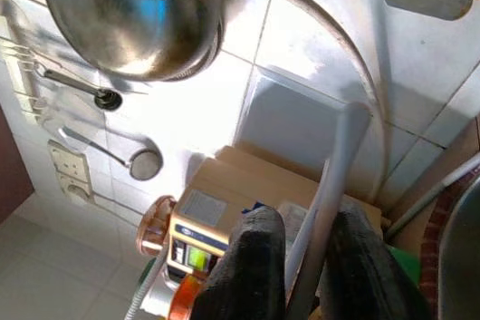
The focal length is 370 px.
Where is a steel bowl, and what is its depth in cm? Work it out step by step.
Location: (133, 33)
Endpoints: (62, 33), (216, 33)
Size in pixels = 216 - 62 = 154 px
True size ≈ 16.2 cm
Distance = focal length × true size / size in pixels = 370 × 16.2 / 154 = 38.9 cm
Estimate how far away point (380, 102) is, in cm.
44.6
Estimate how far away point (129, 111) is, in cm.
61.4
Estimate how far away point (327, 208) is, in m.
0.087
